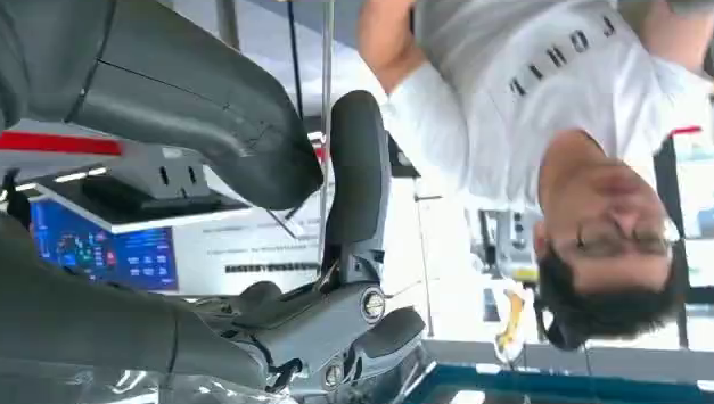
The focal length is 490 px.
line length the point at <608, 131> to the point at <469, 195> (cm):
24.7
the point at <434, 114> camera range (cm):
84.8
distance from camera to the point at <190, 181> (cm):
139.5
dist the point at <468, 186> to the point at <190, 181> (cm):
85.4
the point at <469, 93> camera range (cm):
85.3
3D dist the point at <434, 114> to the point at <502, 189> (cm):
17.6
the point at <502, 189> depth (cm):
86.8
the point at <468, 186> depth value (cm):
87.0
